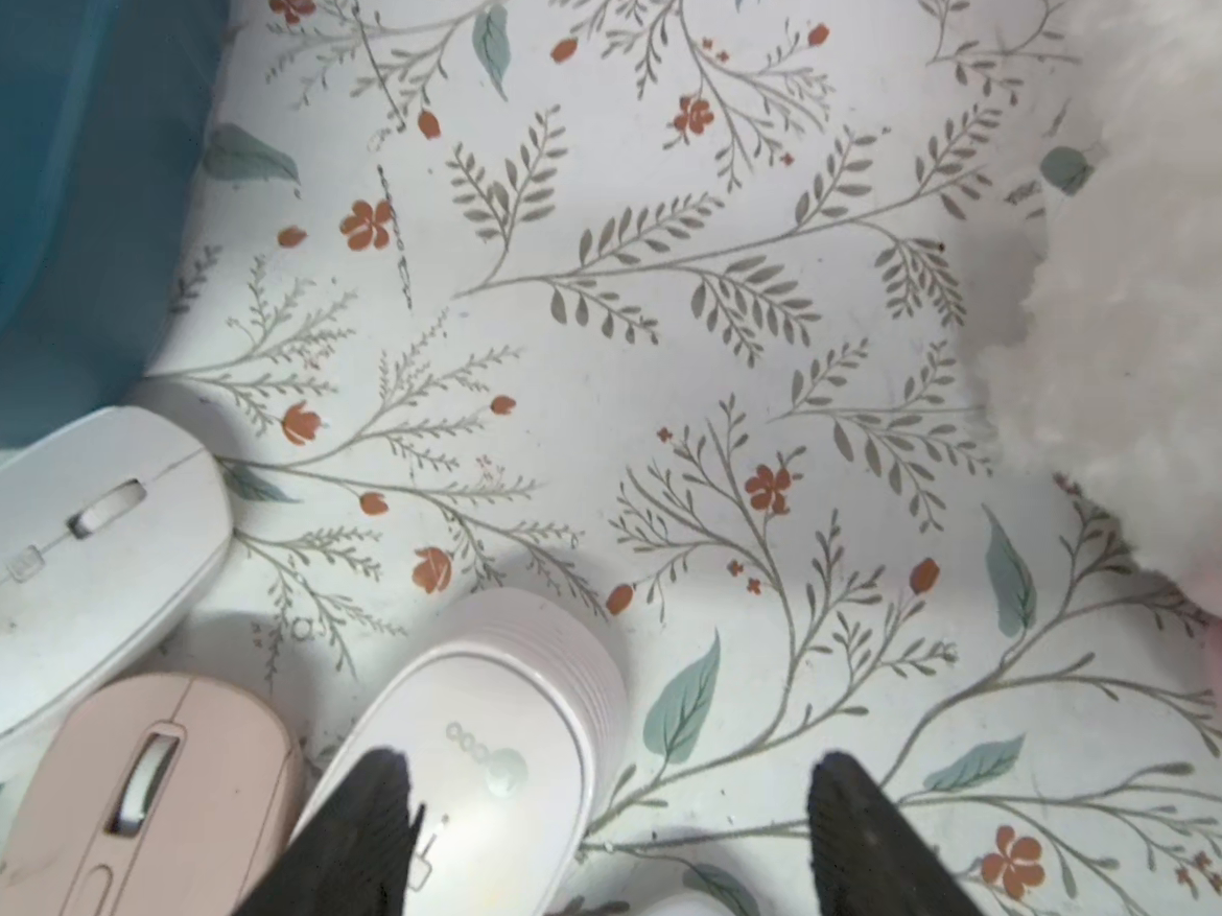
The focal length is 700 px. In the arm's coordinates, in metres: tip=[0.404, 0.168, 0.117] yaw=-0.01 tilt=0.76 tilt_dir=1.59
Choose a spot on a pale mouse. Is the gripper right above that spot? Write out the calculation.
Pale mouse: pixel (494, 759)
Spot straight below the gripper: (617, 725)
Error right in the picture ≈ -0.028 m
Error up in the picture ≈ -0.005 m
Picture right, in the arm's axes = (cos(yaw), sin(yaw)) = (cos(-0.01), sin(-0.01)) = (1.000, -0.010)
Picture up, in the arm's axes = (-sin(yaw), cos(yaw)) = (0.010, 1.000)
Move = error right · picture right + error up · picture up = -0.028 · (1.000, -0.010) + (-0.005) · (0.010, 1.000) = (-0.028, -0.005) m
Goal = tip + move = (0.404, 0.168) + (-0.028, -0.005) = (0.376, 0.163) m
Distance to move = √((-0.028)² + (-0.005)²) = 0.028 m
Lined up (within 0.02 m)? 0.028 ≥ 0.02, so no
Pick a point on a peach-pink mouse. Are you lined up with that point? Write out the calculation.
Peach-pink mouse: pixel (134, 826)
Spot straight below the gripper: (617, 725)
Error right in the picture ≈ -0.106 m
Error up in the picture ≈ -0.019 m
Picture right, in the arm's axes = (cos(yaw), sin(yaw)) = (cos(-0.01), sin(-0.01)) = (1.000, -0.010)
Picture up, in the arm's axes = (-sin(yaw), cos(yaw)) = (0.010, 1.000)
Move = error right · picture right + error up · picture up = -0.106 · (1.000, -0.010) + (-0.019) · (0.010, 1.000) = (-0.106, -0.018) m
Goal = tip + move = (0.404, 0.168) + (-0.106, -0.018) = (0.298, 0.150) m
Distance to move = √((-0.106)² + (-0.018)²) = 0.108 m
Lined up (within 0.02 m)? 0.108 ≥ 0.02, so no
